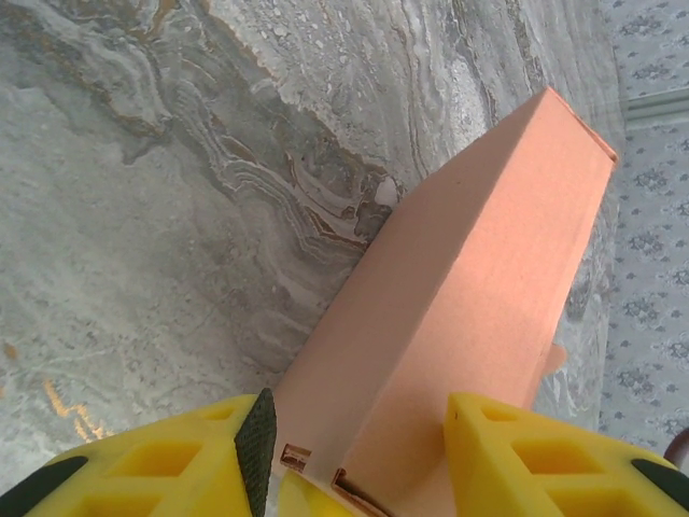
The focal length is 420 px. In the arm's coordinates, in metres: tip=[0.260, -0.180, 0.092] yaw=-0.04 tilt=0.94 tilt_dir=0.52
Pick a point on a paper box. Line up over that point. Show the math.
Paper box: at (450, 304)
Where the gripper would land: (355, 418)
Offset right in the picture ≈ 0.026 m
Offset up in the picture ≈ 0.023 m
Picture right, in the arm's axes = (cos(yaw), sin(yaw)) = (cos(-0.04), sin(-0.04)) = (0.999, -0.040)
Picture up, in the arm's axes = (-sin(yaw), cos(yaw)) = (0.040, 0.999)
Move = offset right × picture right + offset up × picture up = 0.026 × (0.999, -0.040) + 0.023 × (0.040, 0.999) = (0.027, 0.022) m
Target = tip + move = (0.260, -0.180) + (0.027, 0.022) = (0.287, -0.158) m
Length of the move = √(0.027² + 0.022²) = 0.035 m
Lined up before the move (within 0.02 m)? 0.035 ≥ 0.02, so no
